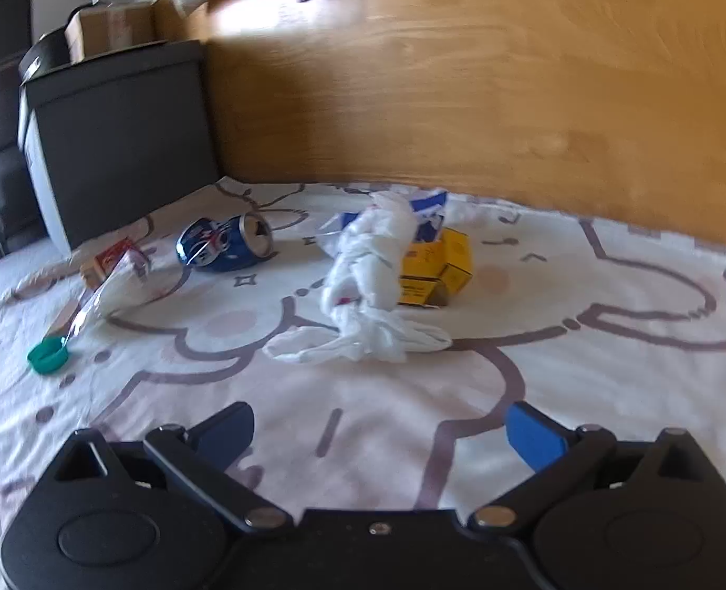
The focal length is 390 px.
Query: Any small yellow box in view? Return JSON.
Result: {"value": true}
Query: the depth at point (351, 228)? Answer in centimeters. No need to be exact. Return JSON.
Result: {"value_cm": 30}
Query: How far back from the lens is point (64, 276)? Answer in centimeters. No need to be exact. Return JSON.
Result: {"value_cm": 52}
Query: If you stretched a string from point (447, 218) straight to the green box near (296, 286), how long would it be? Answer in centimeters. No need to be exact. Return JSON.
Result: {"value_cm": null}
